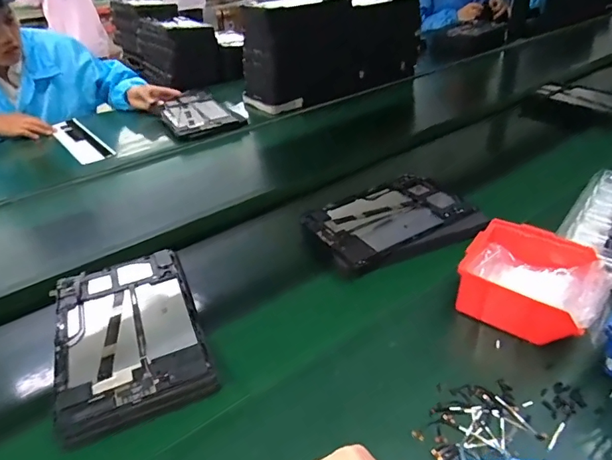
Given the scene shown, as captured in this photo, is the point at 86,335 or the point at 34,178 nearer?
the point at 86,335

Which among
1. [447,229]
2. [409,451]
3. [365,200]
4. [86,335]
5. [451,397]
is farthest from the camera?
[365,200]

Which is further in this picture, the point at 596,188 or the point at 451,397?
the point at 596,188

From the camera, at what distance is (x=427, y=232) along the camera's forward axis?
25.38 inches

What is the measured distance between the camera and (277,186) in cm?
133.2

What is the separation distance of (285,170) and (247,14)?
0.427m

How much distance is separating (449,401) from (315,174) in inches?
36.95

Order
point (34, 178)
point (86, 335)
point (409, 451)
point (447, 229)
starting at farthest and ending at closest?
point (34, 178) > point (447, 229) > point (86, 335) > point (409, 451)

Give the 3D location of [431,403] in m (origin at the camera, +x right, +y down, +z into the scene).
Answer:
(0.122, 0.169, 0.435)

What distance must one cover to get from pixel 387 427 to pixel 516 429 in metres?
0.116

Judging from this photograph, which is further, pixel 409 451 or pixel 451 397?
pixel 451 397

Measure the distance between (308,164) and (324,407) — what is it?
35.82 inches

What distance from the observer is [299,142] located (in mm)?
1229

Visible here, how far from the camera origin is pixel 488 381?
452 mm

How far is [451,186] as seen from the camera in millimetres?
1601

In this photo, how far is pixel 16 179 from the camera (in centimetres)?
112.3

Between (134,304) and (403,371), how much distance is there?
1.063 feet

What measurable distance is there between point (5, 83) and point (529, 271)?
3.924 feet

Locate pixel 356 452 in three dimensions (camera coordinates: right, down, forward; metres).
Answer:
(0.031, 0.139, 0.280)

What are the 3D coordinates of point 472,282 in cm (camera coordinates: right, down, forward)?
(18.2, 5.8, 48.8)

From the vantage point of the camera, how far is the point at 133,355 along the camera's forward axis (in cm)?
47.6

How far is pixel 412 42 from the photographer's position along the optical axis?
1.137 meters

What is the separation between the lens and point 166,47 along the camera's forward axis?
1291 mm
